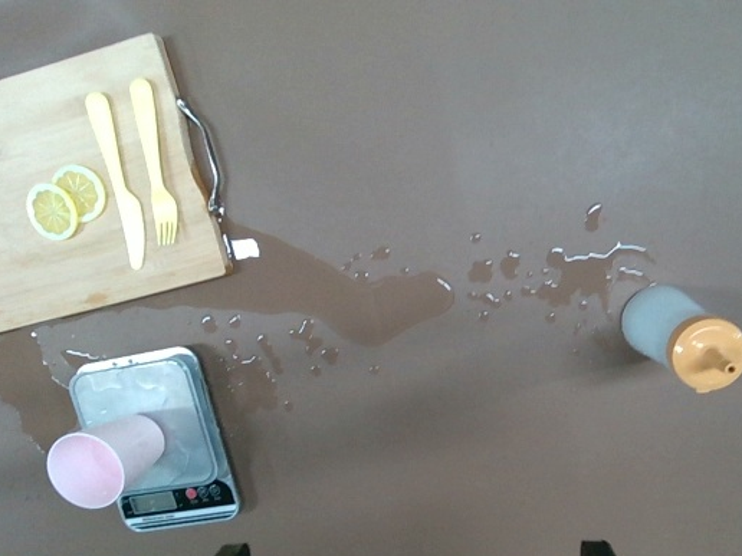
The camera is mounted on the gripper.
After a vertical flip (top swapped with bottom), which half of the image would the pink cup be in, right or left?
left
If this photo were rotated a quarter turn clockwise, which part would the pink cup end up in, bottom or top?
top
